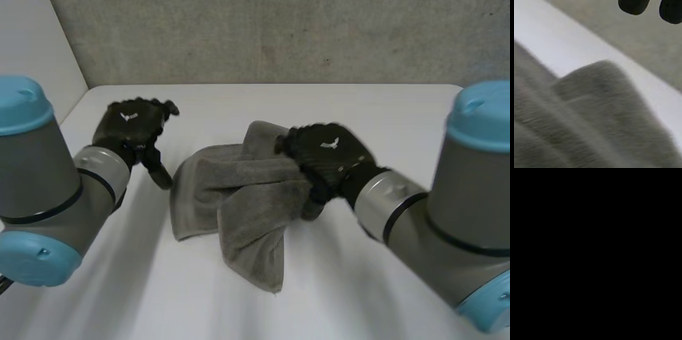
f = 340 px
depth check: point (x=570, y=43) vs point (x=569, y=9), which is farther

point (x=569, y=9)

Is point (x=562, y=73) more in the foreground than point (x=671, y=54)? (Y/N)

Y

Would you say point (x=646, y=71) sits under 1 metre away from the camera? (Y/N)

Y

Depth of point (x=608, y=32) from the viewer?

0.797 metres

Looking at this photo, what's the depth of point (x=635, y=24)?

0.759 metres

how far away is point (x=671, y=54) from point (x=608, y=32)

0.157 metres

